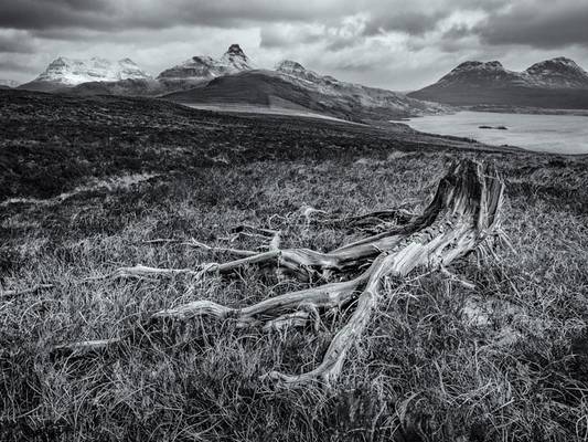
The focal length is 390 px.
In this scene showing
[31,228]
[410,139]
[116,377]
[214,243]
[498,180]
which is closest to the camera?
[116,377]

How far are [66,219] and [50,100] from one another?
49.9 m

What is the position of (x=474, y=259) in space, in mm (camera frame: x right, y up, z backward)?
(2142, -450, -4639)

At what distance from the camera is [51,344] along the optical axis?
116 inches

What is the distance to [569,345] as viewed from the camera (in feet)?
9.31

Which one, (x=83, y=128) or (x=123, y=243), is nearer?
(x=123, y=243)

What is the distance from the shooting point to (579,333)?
119 inches

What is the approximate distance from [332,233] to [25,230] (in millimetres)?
6782

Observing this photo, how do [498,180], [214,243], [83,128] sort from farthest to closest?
[83,128] → [214,243] → [498,180]

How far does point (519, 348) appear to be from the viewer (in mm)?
2909

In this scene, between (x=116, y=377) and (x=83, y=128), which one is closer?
(x=116, y=377)

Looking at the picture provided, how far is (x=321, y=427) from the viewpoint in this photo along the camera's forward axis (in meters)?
2.20

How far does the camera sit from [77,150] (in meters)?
19.3

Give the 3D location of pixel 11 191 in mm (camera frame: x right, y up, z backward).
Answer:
(-9193, 952, -12820)

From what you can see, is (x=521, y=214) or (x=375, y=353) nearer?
(x=375, y=353)

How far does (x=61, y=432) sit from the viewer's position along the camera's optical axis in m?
2.25

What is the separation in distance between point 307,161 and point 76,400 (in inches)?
735

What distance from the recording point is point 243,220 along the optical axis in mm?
7875

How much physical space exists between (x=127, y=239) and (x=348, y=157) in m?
17.7

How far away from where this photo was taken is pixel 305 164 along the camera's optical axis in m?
19.4

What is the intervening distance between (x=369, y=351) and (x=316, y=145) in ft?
99.4

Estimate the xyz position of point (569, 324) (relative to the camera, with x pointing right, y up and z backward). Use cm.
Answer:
(231, -86, -328)

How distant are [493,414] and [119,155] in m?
20.9
